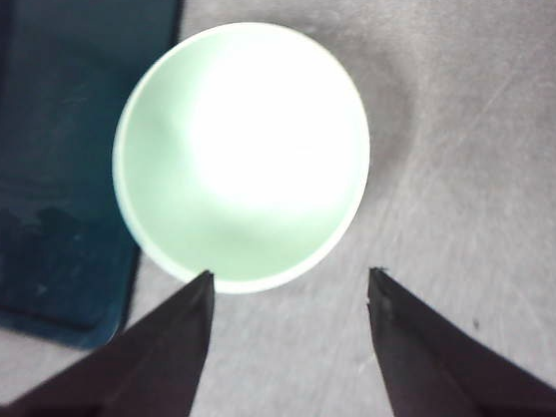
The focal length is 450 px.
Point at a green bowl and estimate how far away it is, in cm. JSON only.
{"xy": [242, 160], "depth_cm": 28.9}
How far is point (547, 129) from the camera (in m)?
0.247
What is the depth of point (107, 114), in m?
0.306
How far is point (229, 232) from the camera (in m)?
0.267
